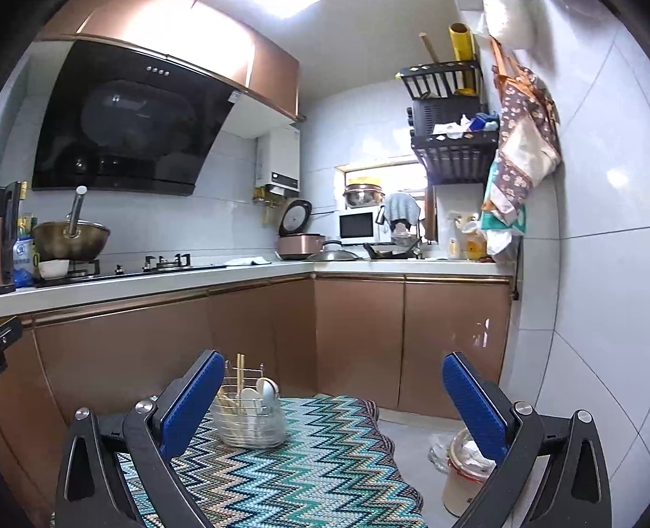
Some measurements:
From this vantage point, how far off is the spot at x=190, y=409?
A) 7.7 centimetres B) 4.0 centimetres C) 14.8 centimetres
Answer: A
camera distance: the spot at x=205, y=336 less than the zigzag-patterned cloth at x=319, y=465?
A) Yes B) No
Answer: B
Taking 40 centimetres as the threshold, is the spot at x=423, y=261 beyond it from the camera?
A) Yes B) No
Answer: A
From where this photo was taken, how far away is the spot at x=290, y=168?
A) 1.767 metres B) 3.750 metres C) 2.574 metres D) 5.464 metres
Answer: A
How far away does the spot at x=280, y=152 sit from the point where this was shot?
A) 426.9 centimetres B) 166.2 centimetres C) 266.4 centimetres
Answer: B
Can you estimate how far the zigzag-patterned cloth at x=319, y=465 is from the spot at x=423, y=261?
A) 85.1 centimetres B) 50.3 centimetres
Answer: A
